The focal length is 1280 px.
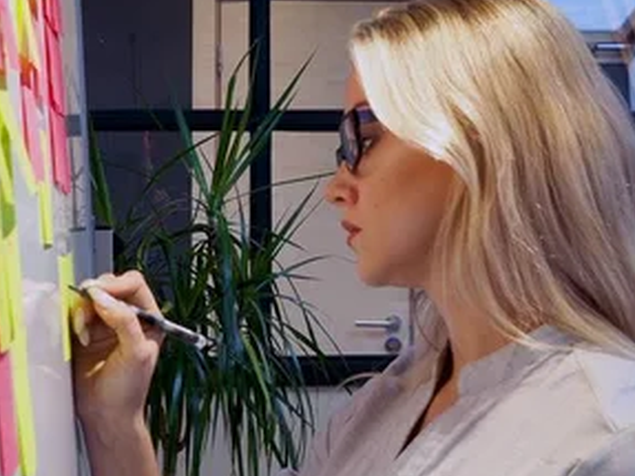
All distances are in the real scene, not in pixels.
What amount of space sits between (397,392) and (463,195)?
0.30 m

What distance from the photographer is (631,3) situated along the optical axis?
547 cm

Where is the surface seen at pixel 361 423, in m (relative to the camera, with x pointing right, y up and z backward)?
(0.05, -0.19, -1.31)

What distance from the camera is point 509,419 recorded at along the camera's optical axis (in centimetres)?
102

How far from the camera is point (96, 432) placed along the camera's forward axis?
3.95 ft

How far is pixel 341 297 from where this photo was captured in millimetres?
4381

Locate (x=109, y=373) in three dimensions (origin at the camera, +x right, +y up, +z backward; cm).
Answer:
(-19, -12, -117)

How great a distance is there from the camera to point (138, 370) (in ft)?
3.83

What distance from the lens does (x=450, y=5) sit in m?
1.14

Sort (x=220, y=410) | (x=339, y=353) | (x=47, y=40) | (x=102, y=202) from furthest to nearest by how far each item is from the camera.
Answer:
(x=339, y=353), (x=220, y=410), (x=102, y=202), (x=47, y=40)

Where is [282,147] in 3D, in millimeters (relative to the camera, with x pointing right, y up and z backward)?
(-117, 299, -4238)

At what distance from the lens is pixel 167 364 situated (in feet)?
8.94

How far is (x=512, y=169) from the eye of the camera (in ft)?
3.46

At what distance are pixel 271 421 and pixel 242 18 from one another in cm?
177

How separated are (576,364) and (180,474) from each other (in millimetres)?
2809

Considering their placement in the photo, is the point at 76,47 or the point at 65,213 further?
the point at 76,47

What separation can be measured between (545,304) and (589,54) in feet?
0.75

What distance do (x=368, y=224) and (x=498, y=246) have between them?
0.50ft

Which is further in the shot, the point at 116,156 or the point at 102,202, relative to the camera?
the point at 116,156

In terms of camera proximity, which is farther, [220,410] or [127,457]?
[220,410]

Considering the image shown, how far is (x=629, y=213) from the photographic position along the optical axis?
3.60 ft

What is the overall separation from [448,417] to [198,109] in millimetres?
3153

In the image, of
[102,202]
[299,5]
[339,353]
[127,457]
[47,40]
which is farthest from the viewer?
[299,5]
